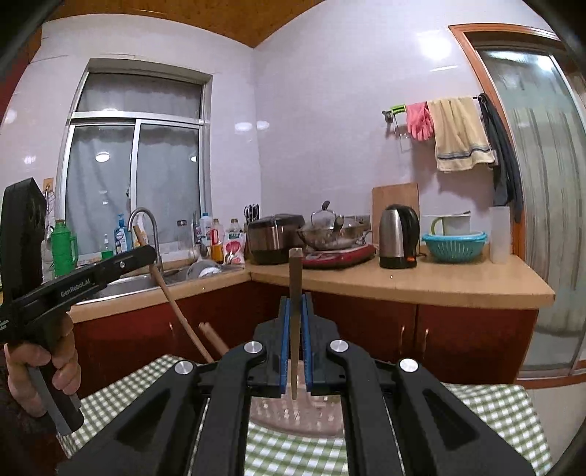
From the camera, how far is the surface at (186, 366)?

Roughly 6.2 centimetres.

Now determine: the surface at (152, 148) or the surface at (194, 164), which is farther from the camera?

The surface at (194, 164).

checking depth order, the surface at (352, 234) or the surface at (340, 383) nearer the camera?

The surface at (340, 383).

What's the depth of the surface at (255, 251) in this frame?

Roughly 112.3 centimetres.

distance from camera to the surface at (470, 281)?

Roughly 48.1 centimetres.

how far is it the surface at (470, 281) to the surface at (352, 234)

Roughly 54.1 centimetres.

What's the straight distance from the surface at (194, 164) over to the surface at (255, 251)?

Roughly 97.6 centimetres.

